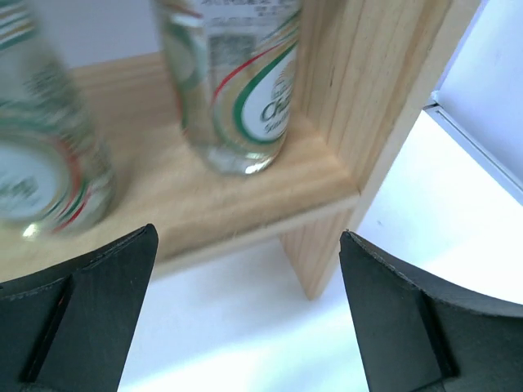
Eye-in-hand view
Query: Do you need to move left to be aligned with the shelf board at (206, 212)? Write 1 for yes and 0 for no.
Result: 1
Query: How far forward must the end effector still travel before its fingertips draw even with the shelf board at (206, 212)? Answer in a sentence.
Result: The remaining forward travel before the fingers are even with the shelf board at (206, 212) is 30 mm.
